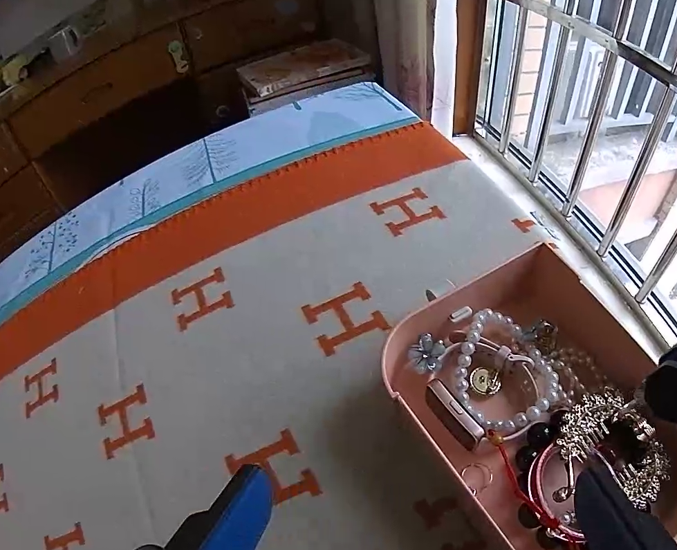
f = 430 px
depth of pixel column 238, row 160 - 43 cm
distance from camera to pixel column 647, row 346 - 58 cm
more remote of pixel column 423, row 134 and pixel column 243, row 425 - pixel column 423, row 134
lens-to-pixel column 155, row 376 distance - 28 cm
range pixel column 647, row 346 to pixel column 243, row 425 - 67 cm
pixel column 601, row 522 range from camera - 7 cm
